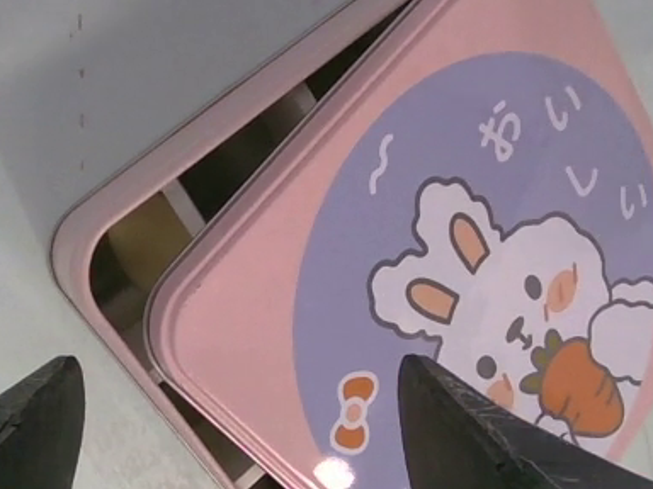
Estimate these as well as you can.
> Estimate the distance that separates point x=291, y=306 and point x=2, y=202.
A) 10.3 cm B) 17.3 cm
A)
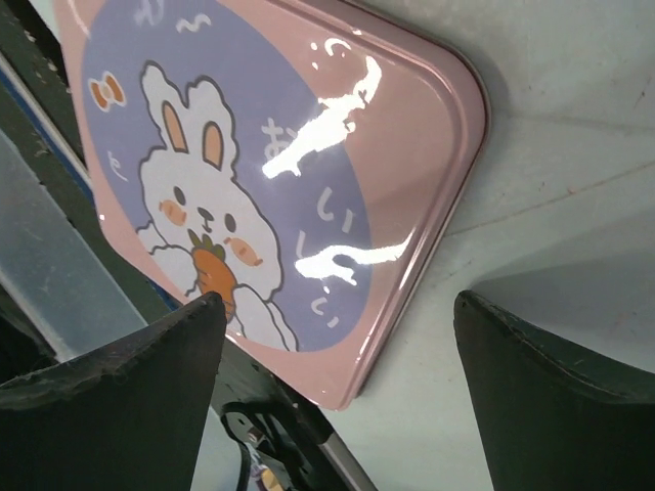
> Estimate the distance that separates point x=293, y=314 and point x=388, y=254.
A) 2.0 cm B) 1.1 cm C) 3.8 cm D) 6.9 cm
D)
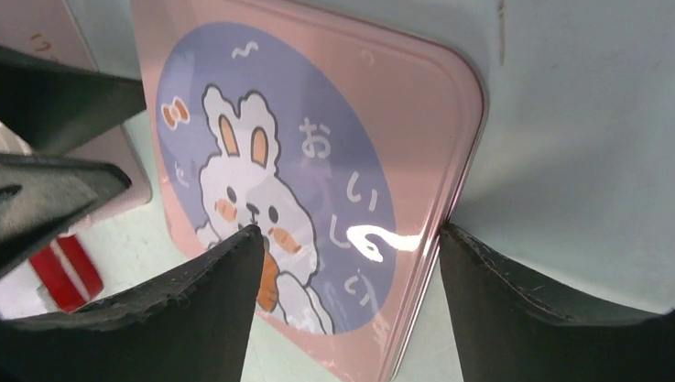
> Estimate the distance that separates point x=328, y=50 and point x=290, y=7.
2.4 cm
